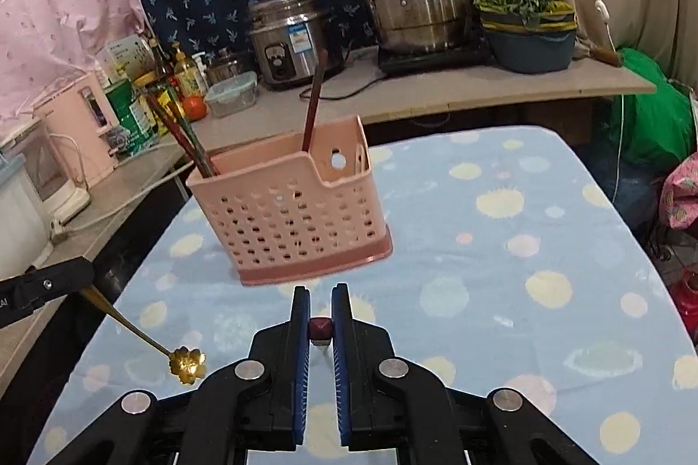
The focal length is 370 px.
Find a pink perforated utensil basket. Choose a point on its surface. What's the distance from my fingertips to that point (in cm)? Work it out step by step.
Where the fingertips would meet: pixel (325, 308), depth ~ 12.9 cm
Pink perforated utensil basket: pixel (291, 214), depth ~ 36.9 cm
Forward = object depth - fingertip depth = 36.9 - 12.9 = 24.0 cm
Right of the fingertips ~ -3.2 cm
Down from the fingertips ~ -3.0 cm
Distance = sqrt(forward**2 + right**2 + down**2) = sqrt(24.0**2 + (-3.2)**2 + (-3.0)**2) = 24.4 cm
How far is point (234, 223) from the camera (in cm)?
38.4
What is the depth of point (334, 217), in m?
0.373
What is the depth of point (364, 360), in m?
0.084
